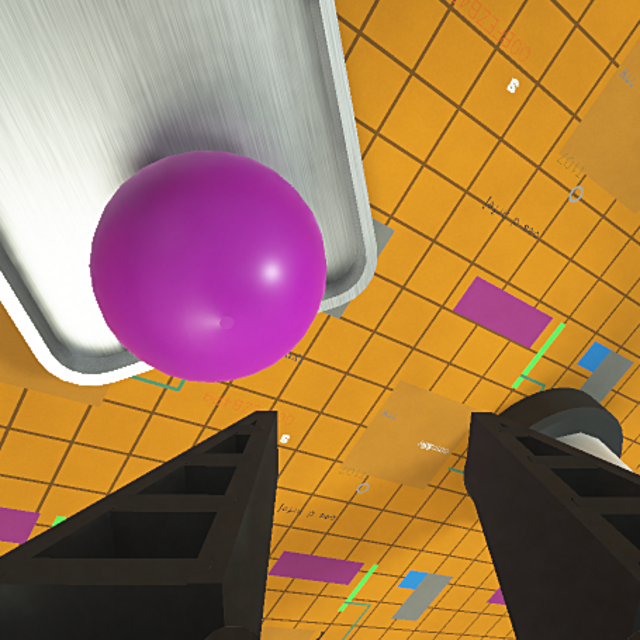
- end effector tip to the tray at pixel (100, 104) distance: 12.8 cm
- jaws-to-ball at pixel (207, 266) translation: left 3.7 cm / up 3.0 cm / forward 2.8 cm
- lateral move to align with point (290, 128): left 2.1 cm
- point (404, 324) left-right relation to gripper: right
